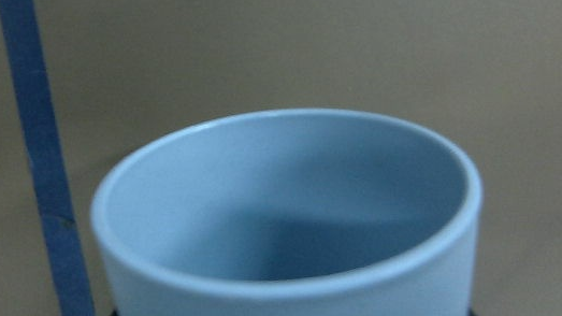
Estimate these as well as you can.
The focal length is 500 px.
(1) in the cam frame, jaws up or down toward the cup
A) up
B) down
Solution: A)
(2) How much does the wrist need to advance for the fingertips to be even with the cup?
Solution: 0.6 centimetres.
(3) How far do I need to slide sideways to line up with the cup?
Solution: Right 0.2 centimetres.
